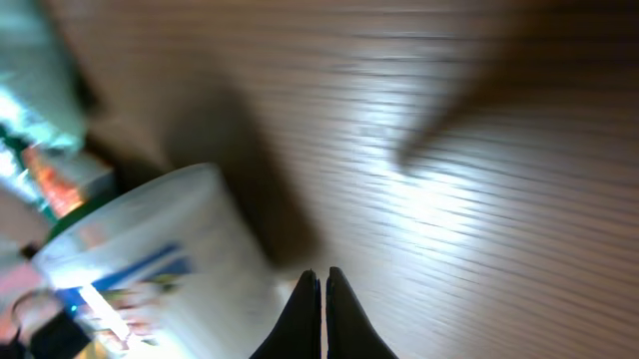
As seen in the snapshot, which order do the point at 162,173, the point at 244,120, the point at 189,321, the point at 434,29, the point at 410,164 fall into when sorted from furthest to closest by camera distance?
the point at 162,173 > the point at 189,321 > the point at 244,120 > the point at 410,164 > the point at 434,29

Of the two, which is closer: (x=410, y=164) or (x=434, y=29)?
(x=434, y=29)

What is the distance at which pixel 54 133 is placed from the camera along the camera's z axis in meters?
0.17

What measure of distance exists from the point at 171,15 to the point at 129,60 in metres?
0.04

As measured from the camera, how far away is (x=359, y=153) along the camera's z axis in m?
0.11

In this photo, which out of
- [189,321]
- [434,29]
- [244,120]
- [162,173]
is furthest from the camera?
[162,173]

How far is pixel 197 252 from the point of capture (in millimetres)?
146

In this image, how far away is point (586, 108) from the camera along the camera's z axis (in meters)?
0.07

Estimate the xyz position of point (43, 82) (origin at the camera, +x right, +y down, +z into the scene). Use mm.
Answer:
(-137, -48, 161)

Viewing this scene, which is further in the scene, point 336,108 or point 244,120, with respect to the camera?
point 244,120

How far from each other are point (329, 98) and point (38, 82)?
15.5cm

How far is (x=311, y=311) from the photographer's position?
69 mm

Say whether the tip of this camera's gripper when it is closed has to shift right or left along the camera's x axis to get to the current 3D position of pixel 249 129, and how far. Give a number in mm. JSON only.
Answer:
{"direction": "left", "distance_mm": 27}

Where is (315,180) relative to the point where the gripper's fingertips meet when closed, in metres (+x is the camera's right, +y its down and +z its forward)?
(0.000, -0.034, 0.034)

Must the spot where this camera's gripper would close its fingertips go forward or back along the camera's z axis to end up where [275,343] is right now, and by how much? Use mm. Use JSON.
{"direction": "back", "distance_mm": 38}

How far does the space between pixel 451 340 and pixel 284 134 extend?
0.12 meters

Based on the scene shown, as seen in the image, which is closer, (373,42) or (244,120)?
(373,42)

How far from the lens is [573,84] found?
2.83 inches

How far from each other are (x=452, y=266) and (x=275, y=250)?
90 mm

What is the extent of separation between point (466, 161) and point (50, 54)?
0.20m

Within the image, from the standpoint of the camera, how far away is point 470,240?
10.8 cm

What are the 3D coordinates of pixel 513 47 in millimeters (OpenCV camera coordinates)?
(45, -30, 74)

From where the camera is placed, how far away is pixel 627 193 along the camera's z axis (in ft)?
0.26

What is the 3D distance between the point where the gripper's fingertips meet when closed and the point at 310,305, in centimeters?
2.5

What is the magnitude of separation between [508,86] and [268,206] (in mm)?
109

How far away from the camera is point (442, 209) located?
10.7cm

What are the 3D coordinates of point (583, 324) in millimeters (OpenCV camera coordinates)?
(87, 48, 105)
